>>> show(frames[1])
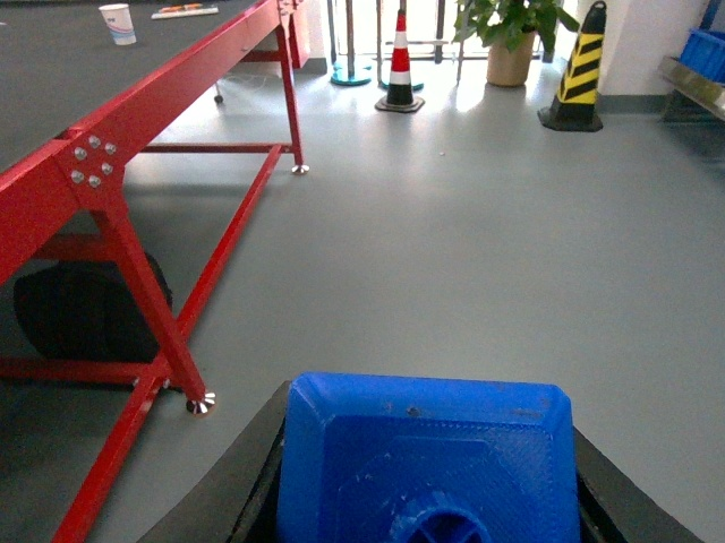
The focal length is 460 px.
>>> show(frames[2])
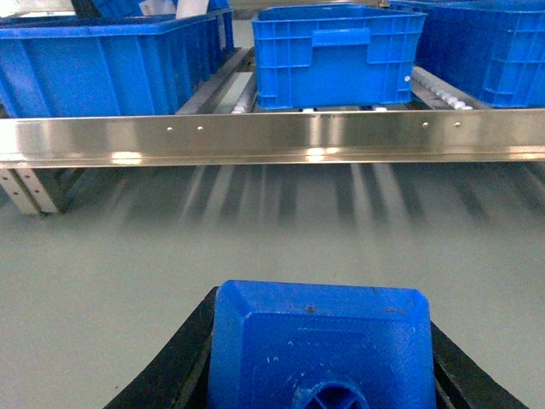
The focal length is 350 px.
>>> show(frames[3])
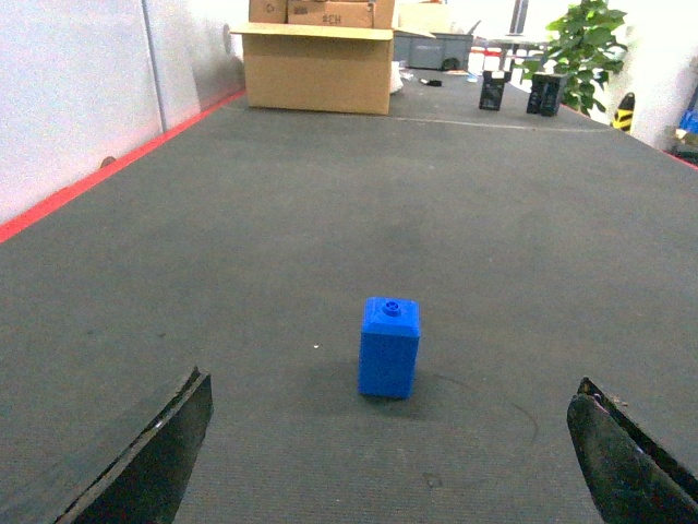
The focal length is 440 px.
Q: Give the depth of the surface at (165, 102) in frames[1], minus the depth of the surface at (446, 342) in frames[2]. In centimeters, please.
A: 92.5 centimeters.
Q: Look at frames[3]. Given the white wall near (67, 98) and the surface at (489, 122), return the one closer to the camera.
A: The white wall near (67, 98).
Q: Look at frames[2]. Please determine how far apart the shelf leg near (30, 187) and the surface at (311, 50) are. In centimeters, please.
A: Roughly 83.2 centimeters.
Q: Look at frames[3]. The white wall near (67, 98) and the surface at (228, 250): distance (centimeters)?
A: Roughly 46.2 centimeters.
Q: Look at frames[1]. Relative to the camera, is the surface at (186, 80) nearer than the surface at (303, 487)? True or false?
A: False.
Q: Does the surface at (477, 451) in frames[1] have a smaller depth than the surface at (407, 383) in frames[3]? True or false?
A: True.
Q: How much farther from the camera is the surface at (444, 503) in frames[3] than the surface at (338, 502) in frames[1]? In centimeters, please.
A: 23.1 centimeters.
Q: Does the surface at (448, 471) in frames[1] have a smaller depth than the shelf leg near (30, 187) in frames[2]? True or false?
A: True.
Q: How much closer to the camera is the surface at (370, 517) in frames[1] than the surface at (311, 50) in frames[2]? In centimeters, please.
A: 57.6 centimeters.
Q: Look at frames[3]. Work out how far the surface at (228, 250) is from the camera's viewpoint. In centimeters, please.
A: Roughly 58.3 centimeters.
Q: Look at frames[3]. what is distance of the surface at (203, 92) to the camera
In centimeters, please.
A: Roughly 135.0 centimeters.
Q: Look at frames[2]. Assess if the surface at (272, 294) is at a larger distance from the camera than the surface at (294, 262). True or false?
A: False.
